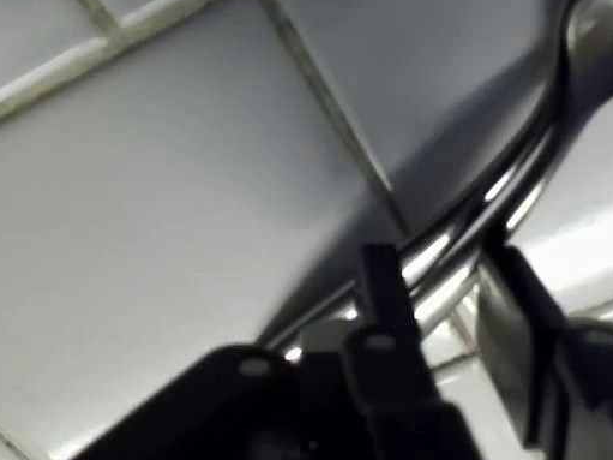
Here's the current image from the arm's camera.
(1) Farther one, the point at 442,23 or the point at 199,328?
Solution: point at 199,328
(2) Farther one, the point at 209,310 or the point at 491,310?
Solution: point at 209,310
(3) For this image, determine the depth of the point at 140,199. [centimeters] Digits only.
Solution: 17.8
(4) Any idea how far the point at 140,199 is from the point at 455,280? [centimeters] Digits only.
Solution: 6.6
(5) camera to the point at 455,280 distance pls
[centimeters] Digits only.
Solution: 18.1
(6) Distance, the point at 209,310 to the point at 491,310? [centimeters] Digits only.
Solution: 6.5
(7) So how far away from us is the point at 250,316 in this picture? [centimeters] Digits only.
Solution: 19.9
